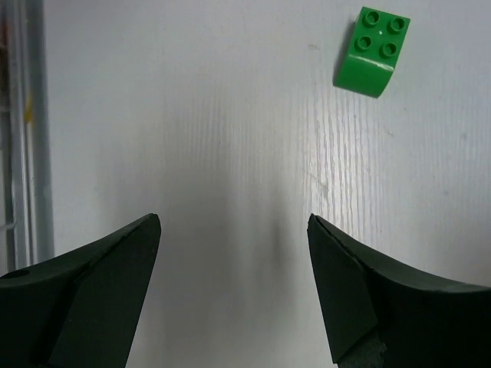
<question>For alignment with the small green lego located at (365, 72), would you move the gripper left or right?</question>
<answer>right</answer>
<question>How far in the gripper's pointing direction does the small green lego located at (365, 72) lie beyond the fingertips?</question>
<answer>10.3 centimetres</answer>
